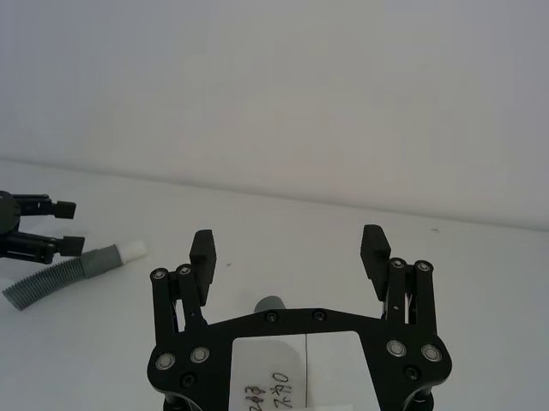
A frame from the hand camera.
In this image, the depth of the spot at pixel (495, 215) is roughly 18 in.
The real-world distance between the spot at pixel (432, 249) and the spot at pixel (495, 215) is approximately 5 in.
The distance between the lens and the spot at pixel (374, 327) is 4 in.
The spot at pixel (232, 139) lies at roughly 19 in from the camera.
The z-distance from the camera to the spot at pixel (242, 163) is 19 in.
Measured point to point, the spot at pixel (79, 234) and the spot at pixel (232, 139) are 9 in apart.
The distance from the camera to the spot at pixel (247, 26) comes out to 15 in.
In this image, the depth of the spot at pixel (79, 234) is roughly 16 in.
